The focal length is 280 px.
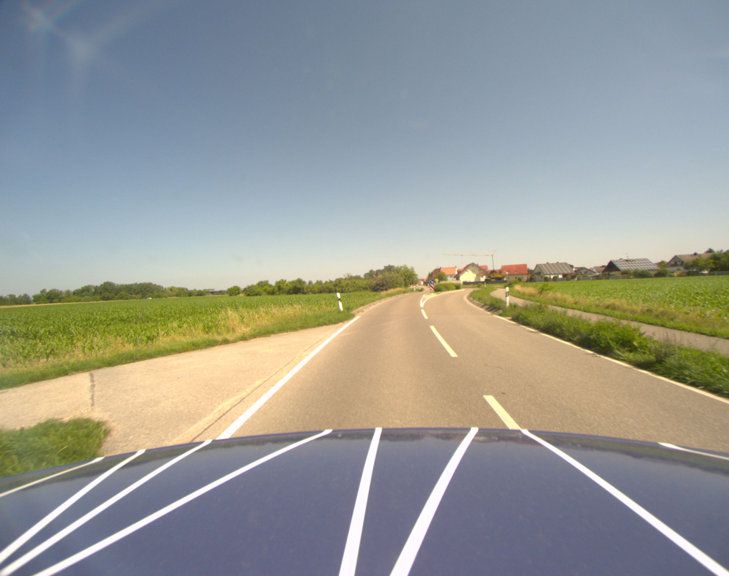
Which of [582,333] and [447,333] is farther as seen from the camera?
[447,333]

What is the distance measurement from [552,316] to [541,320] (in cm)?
47

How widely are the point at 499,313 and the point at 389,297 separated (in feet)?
56.5

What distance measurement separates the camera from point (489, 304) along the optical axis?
14732 millimetres

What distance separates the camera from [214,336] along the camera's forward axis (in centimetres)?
1034

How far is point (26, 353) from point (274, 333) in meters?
8.00

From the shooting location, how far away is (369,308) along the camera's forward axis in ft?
61.4

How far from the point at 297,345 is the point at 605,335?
743 cm

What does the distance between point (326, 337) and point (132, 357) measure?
466 cm

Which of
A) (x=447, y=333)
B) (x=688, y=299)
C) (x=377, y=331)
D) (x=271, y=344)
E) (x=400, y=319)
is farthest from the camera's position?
(x=688, y=299)

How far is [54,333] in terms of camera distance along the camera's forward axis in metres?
16.8

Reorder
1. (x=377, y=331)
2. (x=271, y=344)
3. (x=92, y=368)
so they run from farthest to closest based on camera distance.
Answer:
1. (x=377, y=331)
2. (x=271, y=344)
3. (x=92, y=368)

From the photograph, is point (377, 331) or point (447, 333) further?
point (377, 331)

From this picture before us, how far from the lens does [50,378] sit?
5.48 metres

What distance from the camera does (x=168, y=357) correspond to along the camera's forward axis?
21.9 ft

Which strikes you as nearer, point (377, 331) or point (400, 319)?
point (377, 331)

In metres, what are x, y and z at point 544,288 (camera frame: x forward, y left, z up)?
(22.04, -14.48, -0.03)

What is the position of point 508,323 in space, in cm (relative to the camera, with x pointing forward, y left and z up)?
(1044, -546, -135)

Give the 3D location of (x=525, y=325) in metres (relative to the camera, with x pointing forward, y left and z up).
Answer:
(9.37, -5.50, -1.26)

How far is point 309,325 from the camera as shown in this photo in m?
10.6

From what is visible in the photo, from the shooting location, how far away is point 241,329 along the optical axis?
10403 millimetres

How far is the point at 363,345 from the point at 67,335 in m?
17.1

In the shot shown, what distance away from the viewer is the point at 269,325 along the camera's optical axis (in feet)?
35.6
